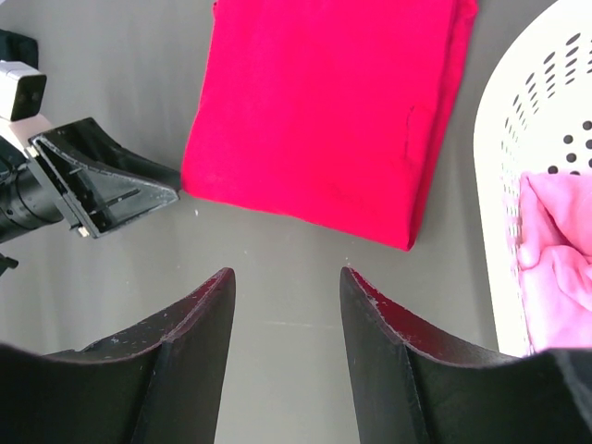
Prompt: Relative to the gripper, how far over to the left or right is the basket at <532, 121>? No need to be exact.
Response: The lateral shift required before the jaws line up with the basket at <532, 121> is 15 centimeters to the right.

